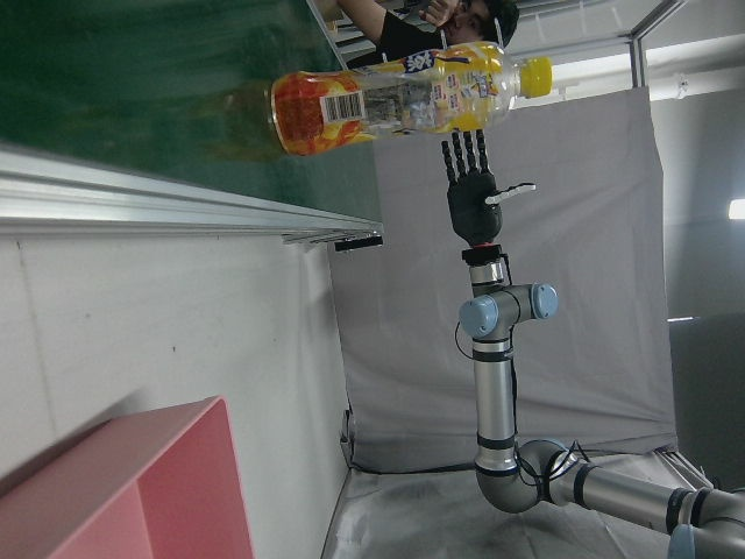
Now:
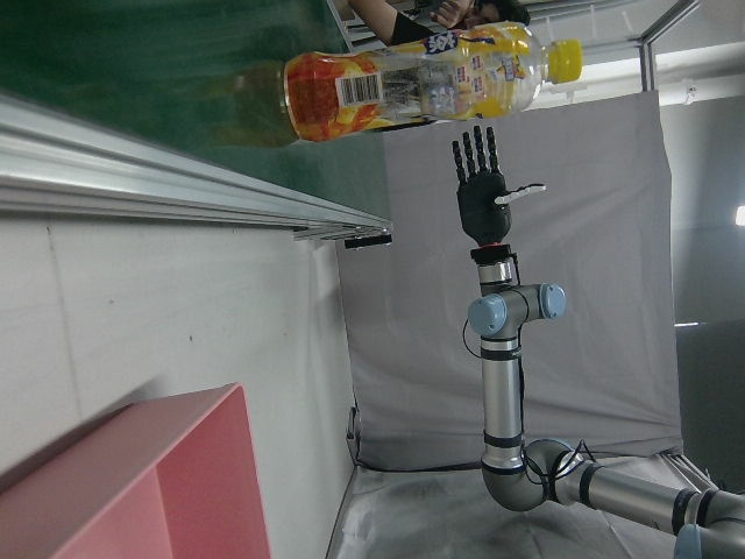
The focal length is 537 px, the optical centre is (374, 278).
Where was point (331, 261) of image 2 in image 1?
[322, 263]
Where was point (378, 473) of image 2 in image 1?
[373, 475]
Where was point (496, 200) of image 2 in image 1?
[486, 200]
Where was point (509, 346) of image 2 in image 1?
[501, 347]
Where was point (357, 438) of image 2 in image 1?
[352, 441]
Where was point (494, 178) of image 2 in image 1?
[484, 178]
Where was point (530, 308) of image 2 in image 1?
[521, 308]
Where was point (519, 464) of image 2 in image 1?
[513, 465]
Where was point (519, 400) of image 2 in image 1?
[512, 401]
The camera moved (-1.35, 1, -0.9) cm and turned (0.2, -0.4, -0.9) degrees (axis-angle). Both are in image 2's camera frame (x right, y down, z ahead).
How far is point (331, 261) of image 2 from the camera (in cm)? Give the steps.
Same point in image 1: (322, 263)
Lens distortion: small
With the camera's turn undone = (322, 263) rotated by (-0.2, 0.4, 0.9) degrees = (326, 264)
Parallax in x = 326 - 331 = -5 px, too small to triangulate
Depth by eye ~ 152.0 cm
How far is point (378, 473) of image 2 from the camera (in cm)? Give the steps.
Same point in image 1: (373, 475)
Lens distortion: small
With the camera's turn undone = (373, 475) rotated by (-0.2, 0.4, 0.9) degrees = (374, 477)
Parallax in x = 374 - 378 = -4 px, too small to triangulate
Depth by eye ~ 150.6 cm
